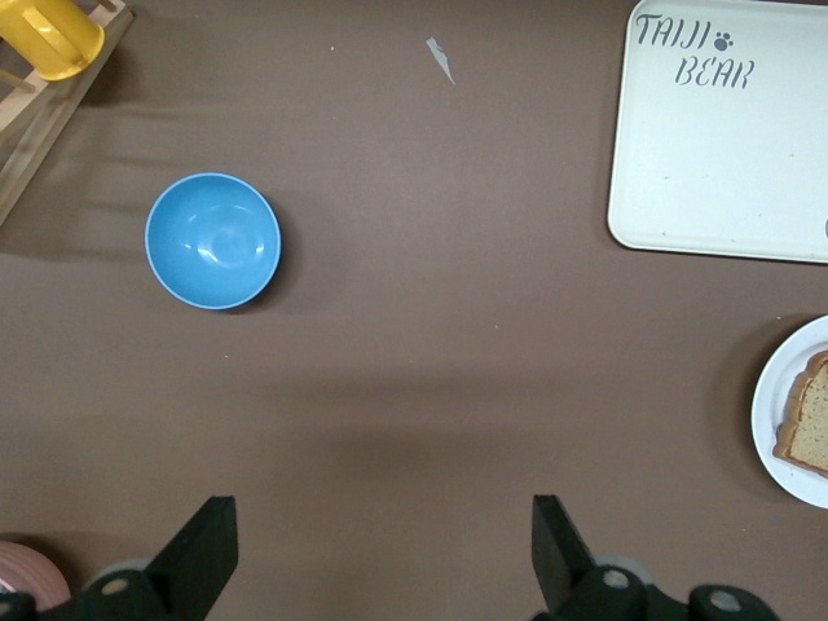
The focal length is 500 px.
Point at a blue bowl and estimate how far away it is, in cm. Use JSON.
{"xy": [214, 238], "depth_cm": 53.6}
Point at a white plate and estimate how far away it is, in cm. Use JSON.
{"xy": [809, 485], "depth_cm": 55.5}
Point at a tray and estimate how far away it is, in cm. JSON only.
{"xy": [719, 167], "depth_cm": 54.3}
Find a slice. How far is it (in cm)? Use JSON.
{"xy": [804, 430], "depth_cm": 53.0}
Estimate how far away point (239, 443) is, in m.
0.566
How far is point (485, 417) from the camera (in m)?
0.566
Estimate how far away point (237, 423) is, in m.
0.564
